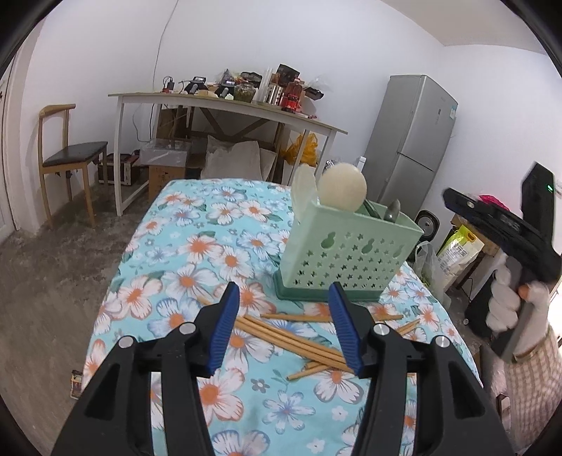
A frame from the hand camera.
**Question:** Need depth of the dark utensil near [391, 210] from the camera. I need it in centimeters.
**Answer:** 25.8 cm

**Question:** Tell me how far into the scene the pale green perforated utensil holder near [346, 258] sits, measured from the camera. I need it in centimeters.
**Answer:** 26.5 cm

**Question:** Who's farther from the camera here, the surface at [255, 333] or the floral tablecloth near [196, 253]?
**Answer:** the floral tablecloth near [196, 253]

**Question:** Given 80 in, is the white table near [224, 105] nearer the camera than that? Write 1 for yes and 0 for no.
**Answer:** 1

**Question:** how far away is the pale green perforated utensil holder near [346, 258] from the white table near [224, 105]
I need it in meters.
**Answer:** 0.886 m

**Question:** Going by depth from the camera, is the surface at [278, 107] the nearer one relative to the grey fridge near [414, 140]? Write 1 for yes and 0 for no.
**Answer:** 1

